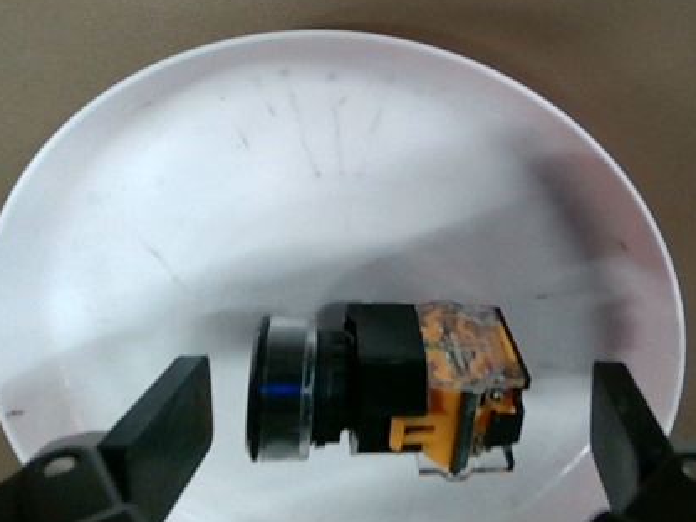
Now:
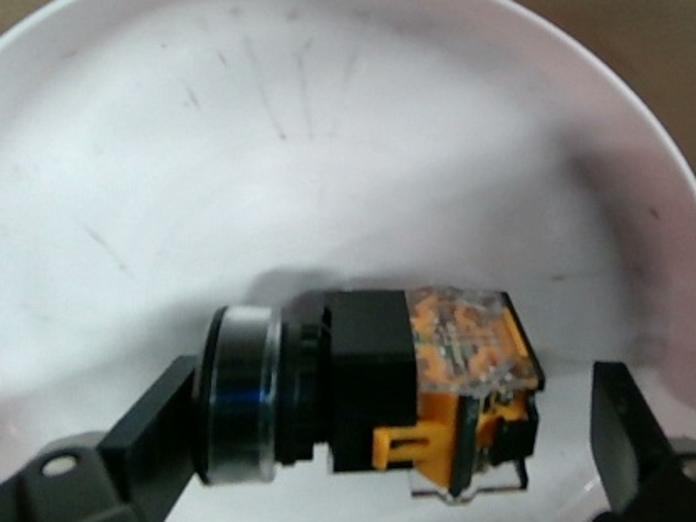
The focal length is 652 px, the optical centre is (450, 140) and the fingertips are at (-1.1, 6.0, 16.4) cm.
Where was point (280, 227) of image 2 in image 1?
[312, 247]
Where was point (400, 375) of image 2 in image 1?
[413, 375]
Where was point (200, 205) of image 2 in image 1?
[245, 228]
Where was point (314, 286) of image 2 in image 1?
[339, 297]
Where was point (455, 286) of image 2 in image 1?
[456, 301]
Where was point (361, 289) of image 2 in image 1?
[378, 302]
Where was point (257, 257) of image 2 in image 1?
[291, 272]
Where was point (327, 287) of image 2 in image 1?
[350, 299]
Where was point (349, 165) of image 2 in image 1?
[371, 198]
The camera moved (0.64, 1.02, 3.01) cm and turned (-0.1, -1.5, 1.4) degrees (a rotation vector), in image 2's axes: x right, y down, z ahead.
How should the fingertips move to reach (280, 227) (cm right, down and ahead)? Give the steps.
Match in image 1: (312, 247)
Lens distortion: small
With the camera's turn undone = (312, 247) rotated by (0.1, 1.5, -1.4) degrees = (332, 248)
Parallax in x = 332 - 280 = 52 px
Pixels from centre = 332 - 450 = -118 px
Depth = (focal length · move right - pixels from centre · move ahead) / parallax = (652 · 0.64 - (-118) · 3.01) / 52 = (417.28 - (-355.18)) / 52 = 772.46 / 52 = 14.9 cm
Right of the camera = (x - centre x) · depth / focal length = (280 - 450) · 14.9 / 652 = -3.9 cm
Down from the camera = (y - centre y) · depth / focal length = (227 - 140) · 14.9 / 652 = 2.0 cm
Offset = (right, down, depth) - fingertips = (-3.9, 2.0, 14.9) - (-1.1, 6.0, 16.4) = (-2.8, -4.0, -1.5) cm
Between the fingers? no
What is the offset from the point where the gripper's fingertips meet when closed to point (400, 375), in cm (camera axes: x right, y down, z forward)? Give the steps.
Match in image 1: (413, 375)
Lens distortion: small
With the camera's turn undone = (413, 375) rotated by (0.1, 1.5, -1.4) degrees = (436, 374)
Parallax in x = 436 - 400 = 36 px
Pixels from centre = 436 - 450 = -14 px
Depth = (focal length · move right - pixels from centre · move ahead) / parallax = (652 · 0.64 - (-14) · 3.01) / 36 = (417.28 - (-42.14)) / 36 = 459.42 / 36 = 12.8 cm
Right of the camera = (x - centre x) · depth / focal length = (400 - 450) · 12.8 / 652 = -1.0 cm
Down from the camera = (y - centre y) · depth / focal length = (375 - 140) · 12.8 / 652 = 4.6 cm
Offset = (right, down, depth) - fingertips = (-1.0, 4.6, 12.8) - (-1.1, 6.0, 16.4) = (0.1, -1.4, -3.6) cm
Between the fingers? maybe
